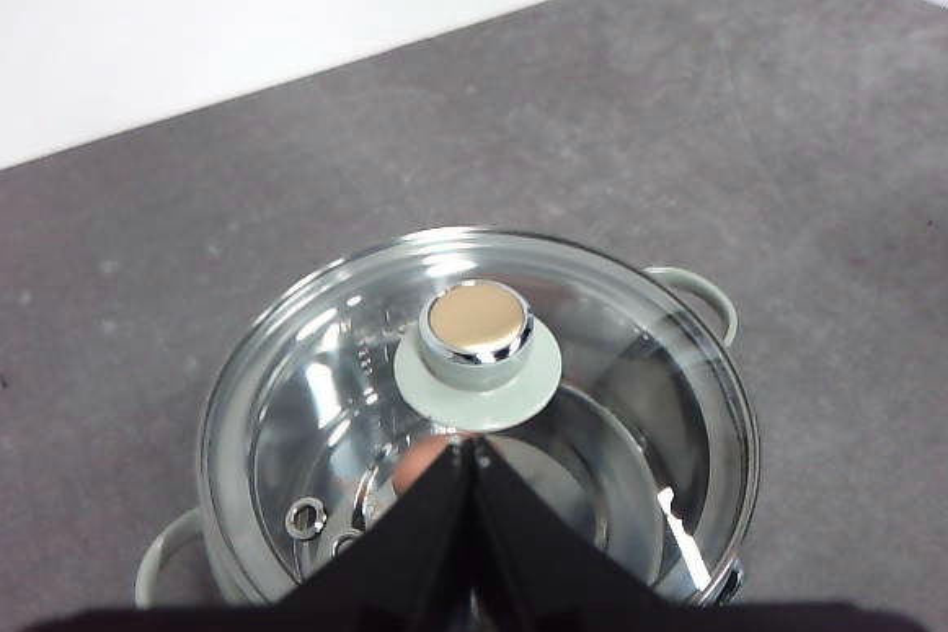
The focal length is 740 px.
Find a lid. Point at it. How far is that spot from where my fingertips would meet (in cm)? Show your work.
Where the fingertips would meet: at (468, 462), depth ≈ 13.3 cm
Lid: at (531, 340), depth ≈ 30.2 cm
Ahead = object depth - fingertip depth = 30.2 - 13.3 = 16.9 cm
Right of the fingertips ≈ 2.5 cm
Down from the fingertips ≈ -1.6 cm
Total distance = sqrt(ahead^2 + right^2 + down^2) = sqrt(16.9^2 + 2.5^2 + (-1.6)^2) = 17.2 cm
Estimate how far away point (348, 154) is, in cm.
70.2
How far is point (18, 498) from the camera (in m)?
0.457
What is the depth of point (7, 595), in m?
0.414
